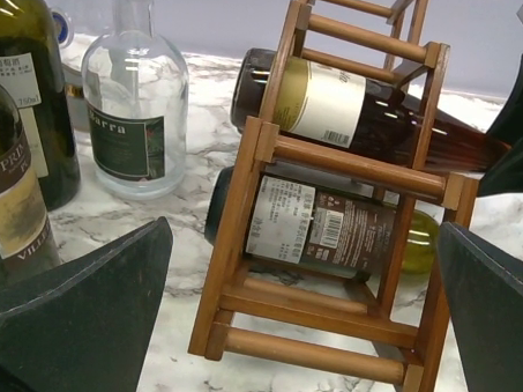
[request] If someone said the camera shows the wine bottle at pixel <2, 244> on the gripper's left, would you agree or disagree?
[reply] agree
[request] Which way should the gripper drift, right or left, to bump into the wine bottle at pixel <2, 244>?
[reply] left
